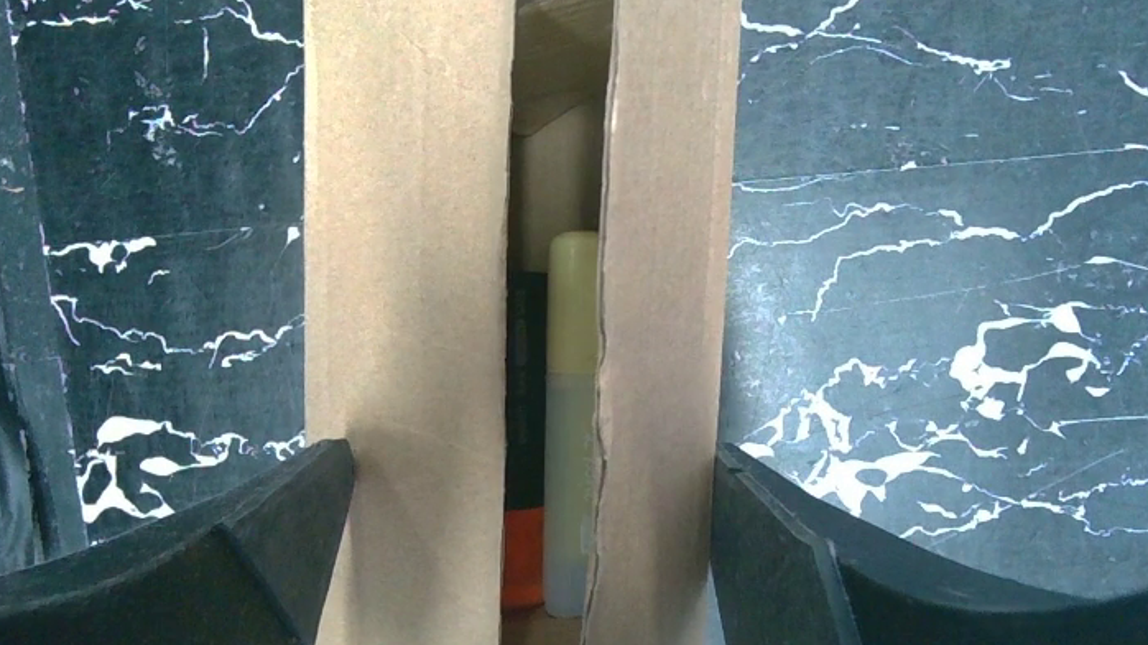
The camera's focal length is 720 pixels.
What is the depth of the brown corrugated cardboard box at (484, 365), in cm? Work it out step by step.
Actual size ≈ 8.3 cm
Opposite edges: (308, 365), (717, 365)
Size in the image = 717 - 308 = 409 px
Distance from the camera = focal length × actual size / size in the image = 720 × 8.3 / 409 = 14.6 cm
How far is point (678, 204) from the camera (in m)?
0.127
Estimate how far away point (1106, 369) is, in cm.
21.5
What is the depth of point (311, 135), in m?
0.144
